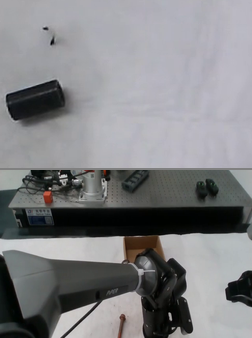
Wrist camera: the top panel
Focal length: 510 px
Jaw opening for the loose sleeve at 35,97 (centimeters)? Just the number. 1.9
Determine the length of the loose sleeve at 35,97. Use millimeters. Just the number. 36
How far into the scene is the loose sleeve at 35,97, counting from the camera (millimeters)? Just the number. 311
